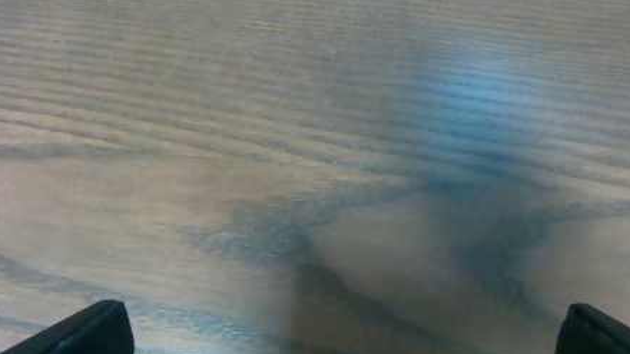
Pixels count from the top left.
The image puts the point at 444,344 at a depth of 18.3 centimetres.
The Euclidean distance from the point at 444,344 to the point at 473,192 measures 6.6 centimetres.
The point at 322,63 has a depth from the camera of 23.6 centimetres.
